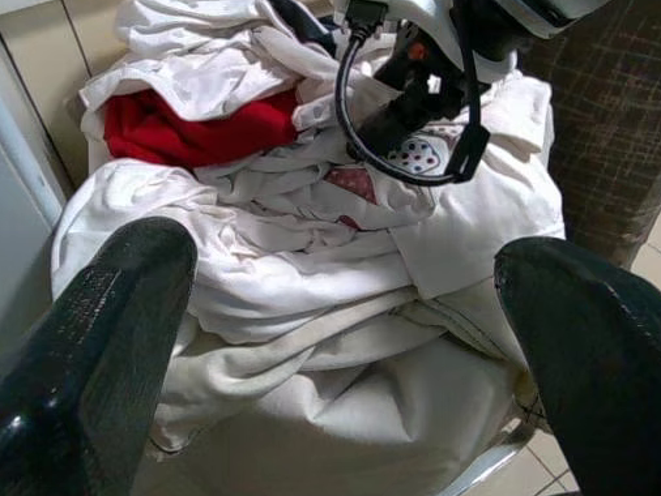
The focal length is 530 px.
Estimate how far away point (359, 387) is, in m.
0.328
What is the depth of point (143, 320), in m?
0.075
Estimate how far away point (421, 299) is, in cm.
32.8
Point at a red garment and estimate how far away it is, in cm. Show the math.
Location: (143, 129)
Endpoints: (105, 129), (294, 129)
Apparent size = 294 - 105 = 189 px
Physical size ≈ 14.4 cm
Depth = focal length * physical size / apparent size = 530 * 14.4 / 189 = 40.4 cm
